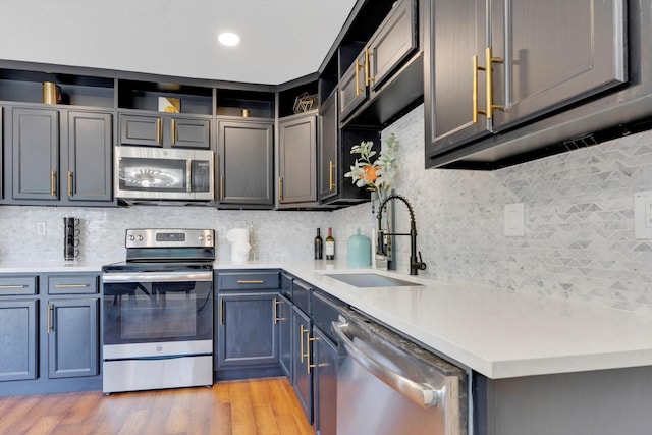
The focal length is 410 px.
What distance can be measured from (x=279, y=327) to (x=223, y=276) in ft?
1.76

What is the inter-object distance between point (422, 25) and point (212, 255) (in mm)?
2504

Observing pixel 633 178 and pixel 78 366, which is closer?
pixel 633 178

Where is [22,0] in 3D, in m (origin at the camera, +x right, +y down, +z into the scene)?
(-1.55, -1.11, 2.08)

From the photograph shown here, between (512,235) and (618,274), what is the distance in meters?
0.40

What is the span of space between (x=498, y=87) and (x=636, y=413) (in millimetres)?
758

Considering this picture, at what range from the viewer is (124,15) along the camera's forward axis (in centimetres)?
224

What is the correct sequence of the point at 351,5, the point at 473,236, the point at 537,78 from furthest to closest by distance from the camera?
1. the point at 351,5
2. the point at 473,236
3. the point at 537,78

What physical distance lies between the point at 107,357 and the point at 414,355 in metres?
2.51

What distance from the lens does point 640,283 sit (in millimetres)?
987

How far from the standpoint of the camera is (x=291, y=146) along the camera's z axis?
10.6ft

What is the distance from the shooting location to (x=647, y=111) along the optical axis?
0.85 m

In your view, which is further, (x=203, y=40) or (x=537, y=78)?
(x=203, y=40)

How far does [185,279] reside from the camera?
9.07 ft

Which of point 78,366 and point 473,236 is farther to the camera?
point 78,366

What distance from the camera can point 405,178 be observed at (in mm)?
2258

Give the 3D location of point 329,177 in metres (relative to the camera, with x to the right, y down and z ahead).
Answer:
(0.02, -0.27, 2.78)

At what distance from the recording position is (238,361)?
2.88 meters

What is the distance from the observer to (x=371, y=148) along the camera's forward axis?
263 cm

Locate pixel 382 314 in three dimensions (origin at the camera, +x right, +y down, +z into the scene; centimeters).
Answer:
(15, 26, 109)

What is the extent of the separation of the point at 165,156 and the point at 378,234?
1.81m

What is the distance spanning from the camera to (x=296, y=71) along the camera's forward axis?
10.1 ft

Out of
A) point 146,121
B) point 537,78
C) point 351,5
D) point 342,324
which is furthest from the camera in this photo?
point 146,121
